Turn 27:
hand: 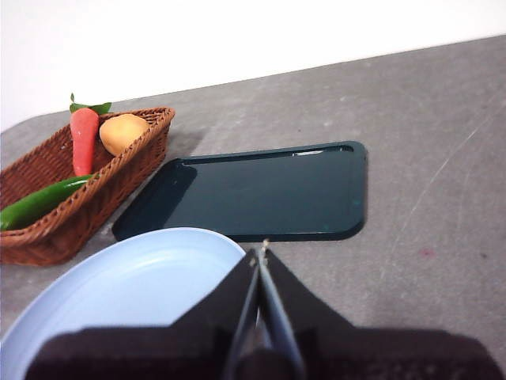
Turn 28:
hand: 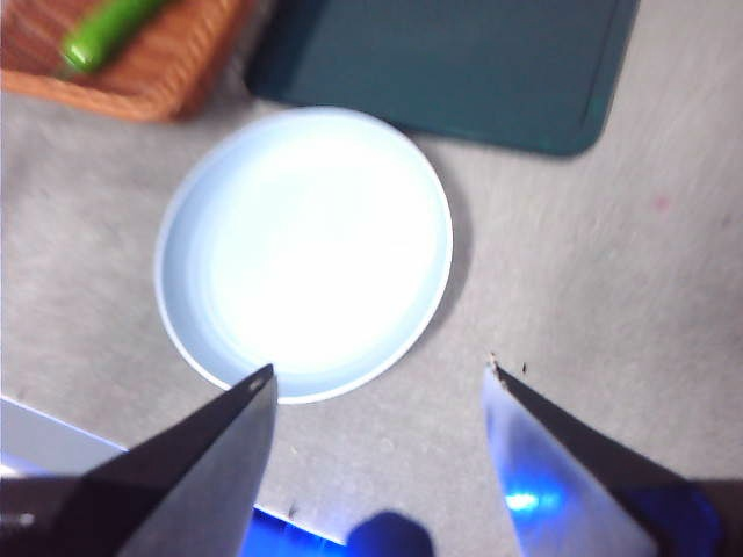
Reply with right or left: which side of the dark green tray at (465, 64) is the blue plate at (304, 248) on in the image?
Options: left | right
left
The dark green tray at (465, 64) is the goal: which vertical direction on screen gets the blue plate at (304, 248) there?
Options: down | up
up
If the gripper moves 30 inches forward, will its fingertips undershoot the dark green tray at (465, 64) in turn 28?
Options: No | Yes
No
